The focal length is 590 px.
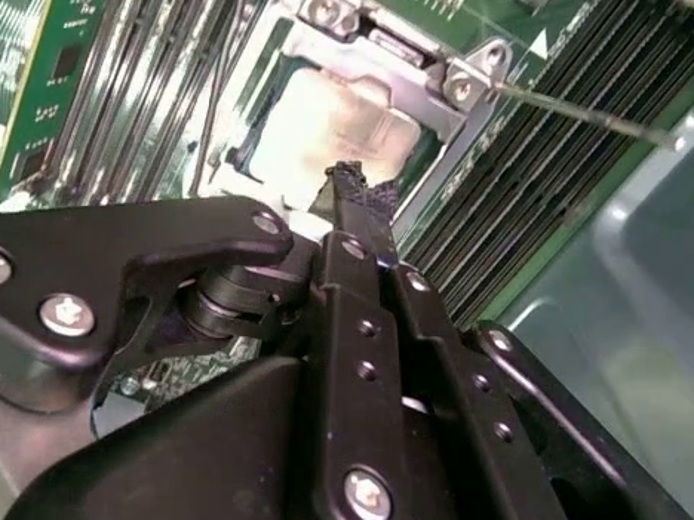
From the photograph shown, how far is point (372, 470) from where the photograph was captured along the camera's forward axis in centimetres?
6.6

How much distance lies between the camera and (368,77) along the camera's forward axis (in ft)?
0.56

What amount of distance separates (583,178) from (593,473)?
4.75 inches

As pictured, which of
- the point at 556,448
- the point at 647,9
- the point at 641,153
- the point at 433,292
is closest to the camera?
the point at 556,448

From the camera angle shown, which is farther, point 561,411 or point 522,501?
point 561,411

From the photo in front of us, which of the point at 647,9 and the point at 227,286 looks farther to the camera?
the point at 647,9

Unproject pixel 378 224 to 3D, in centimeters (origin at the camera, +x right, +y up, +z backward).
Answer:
(0.8, 0.9, -14.8)

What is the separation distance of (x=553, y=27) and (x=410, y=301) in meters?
0.10

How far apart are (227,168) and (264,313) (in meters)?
0.09

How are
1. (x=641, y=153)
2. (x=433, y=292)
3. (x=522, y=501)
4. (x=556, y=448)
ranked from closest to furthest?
1. (x=522, y=501)
2. (x=556, y=448)
3. (x=433, y=292)
4. (x=641, y=153)

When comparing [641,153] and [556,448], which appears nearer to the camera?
[556,448]

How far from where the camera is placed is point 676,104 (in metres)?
0.19

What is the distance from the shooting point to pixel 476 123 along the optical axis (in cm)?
18.5

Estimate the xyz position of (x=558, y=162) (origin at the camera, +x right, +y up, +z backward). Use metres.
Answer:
(0.067, 0.031, -0.193)

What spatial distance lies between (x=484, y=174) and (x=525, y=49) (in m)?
0.04

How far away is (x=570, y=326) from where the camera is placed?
0.651ft

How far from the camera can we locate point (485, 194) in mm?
199

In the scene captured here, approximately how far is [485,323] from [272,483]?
0.241 ft

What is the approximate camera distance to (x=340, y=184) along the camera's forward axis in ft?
0.51

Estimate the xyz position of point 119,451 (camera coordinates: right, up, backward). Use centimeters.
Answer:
(-2.4, -2.0, -6.1)

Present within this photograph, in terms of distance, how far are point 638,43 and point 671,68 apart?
0.046 ft

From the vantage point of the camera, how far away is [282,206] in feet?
0.63

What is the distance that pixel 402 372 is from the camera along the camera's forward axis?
10.8cm
